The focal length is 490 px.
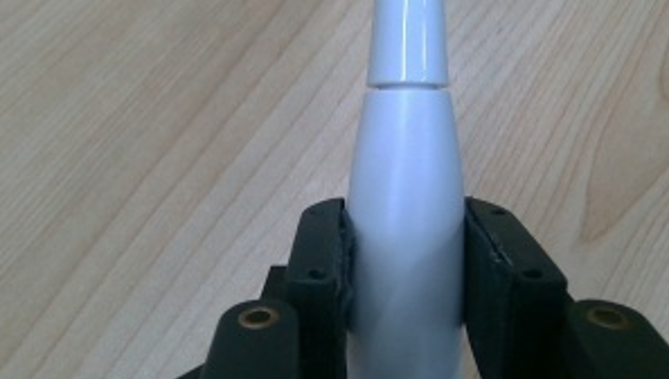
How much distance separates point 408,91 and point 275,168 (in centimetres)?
8.3

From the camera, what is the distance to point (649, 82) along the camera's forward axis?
0.161m

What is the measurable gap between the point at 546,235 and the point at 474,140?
1.50 inches

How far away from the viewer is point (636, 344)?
0.208ft

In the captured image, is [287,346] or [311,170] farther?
[311,170]

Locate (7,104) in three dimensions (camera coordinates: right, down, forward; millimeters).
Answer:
(-118, -30, 182)

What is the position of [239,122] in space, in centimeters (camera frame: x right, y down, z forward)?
(-3.2, -2.3, 17.2)

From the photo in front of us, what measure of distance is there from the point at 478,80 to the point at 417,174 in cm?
9.0

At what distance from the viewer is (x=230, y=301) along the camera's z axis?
158 millimetres

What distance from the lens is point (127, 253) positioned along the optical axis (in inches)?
6.48

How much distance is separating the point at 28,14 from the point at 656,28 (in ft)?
0.745

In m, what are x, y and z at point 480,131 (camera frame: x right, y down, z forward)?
(0.049, -0.019, 0.162)

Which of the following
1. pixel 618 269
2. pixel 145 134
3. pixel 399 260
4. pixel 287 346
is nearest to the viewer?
pixel 287 346

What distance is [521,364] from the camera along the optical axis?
0.076 metres

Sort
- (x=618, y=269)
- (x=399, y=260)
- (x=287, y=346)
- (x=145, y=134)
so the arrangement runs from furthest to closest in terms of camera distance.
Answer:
1. (x=145, y=134)
2. (x=618, y=269)
3. (x=399, y=260)
4. (x=287, y=346)

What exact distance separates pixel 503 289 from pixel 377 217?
2.7 centimetres

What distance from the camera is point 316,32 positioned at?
0.177 metres

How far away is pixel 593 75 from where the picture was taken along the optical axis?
0.163m

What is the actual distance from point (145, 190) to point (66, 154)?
33 millimetres

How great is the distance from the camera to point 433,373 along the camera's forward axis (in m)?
0.094

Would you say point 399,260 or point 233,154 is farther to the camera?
point 233,154

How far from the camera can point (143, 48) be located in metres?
0.182

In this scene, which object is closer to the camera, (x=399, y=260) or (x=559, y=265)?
(x=399, y=260)
